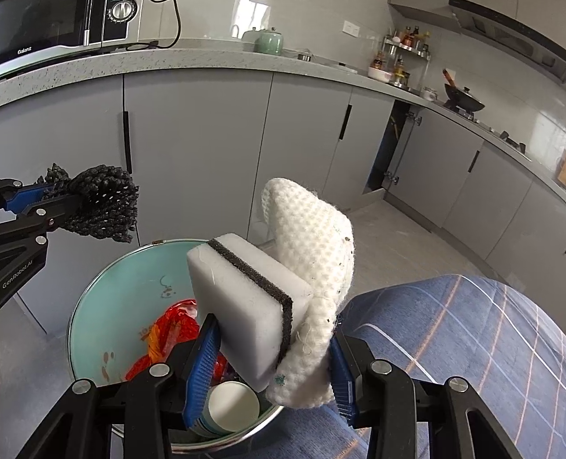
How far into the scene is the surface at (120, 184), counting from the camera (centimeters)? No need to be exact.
17 centimeters.
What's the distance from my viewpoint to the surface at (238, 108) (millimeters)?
654 millimeters.
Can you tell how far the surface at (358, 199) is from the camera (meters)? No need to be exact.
1.54 meters.
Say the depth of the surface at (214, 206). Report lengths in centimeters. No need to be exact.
81 centimeters.
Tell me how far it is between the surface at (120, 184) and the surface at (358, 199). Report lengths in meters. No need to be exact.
1.48 meters.
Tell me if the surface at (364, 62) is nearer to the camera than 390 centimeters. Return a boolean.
True
